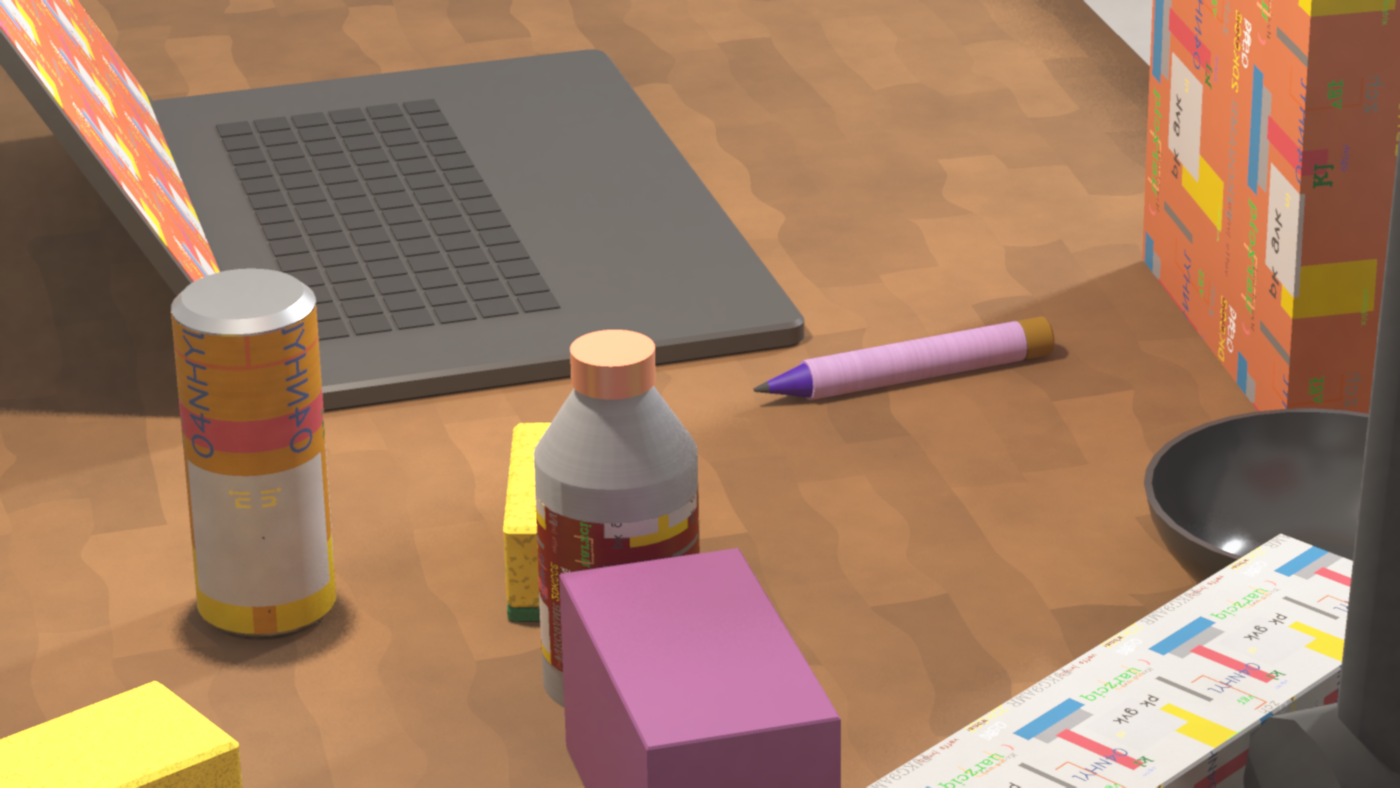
the can seen at <254, 452> depth:
1.3 metres
distance between the laptop seen at <416, 208> and the marker seen at <914, 360>:
0.3 metres
the surface at <1342, 546> camera depth:
1.4 metres
distance from camera to the laptop seen at <416, 208>:
1.7 metres
